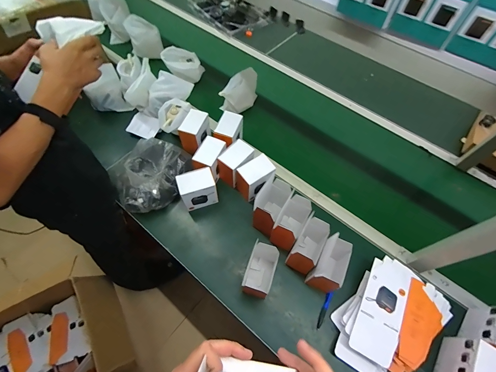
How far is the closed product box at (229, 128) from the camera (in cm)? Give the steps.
Edges: (242, 116), (226, 145)
Physical span ≈ 10.9 cm
Span in pixels = sqrt((242 - 226)^2 + (145 - 116)^2) = 33 px
Focal length ≈ 250 px
Distance from the camera = focal length * physical span / span in pixels = 250 * 10.9 / 33 = 82.6 cm
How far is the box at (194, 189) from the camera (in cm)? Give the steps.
Edges: (192, 170), (203, 207)
Physical span ≈ 11.2 cm
Span in pixels = sqrt((203 - 192)^2 + (207 - 170)^2) = 39 px
Distance from the camera = focal length * physical span / span in pixels = 250 * 11.2 / 39 = 71.8 cm
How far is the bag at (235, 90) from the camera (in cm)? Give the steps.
Edges: (254, 70), (221, 110)
Physical span ≈ 18.6 cm
Span in pixels = sqrt((254 - 221)^2 + (110 - 70)^2) = 52 px
Distance from the camera = focal length * physical span / span in pixels = 250 * 18.6 / 52 = 89.4 cm
